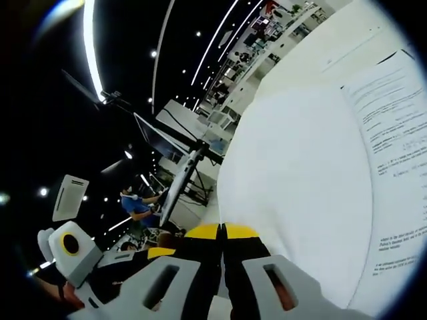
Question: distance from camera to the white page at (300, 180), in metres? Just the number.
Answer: 0.169

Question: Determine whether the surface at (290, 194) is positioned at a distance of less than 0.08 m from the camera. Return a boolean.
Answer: false

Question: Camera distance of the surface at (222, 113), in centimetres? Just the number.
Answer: 303.5

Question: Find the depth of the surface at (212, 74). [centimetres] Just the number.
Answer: 490.2

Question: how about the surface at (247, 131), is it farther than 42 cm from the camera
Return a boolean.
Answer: true

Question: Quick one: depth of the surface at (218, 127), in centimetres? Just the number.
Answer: 338.9

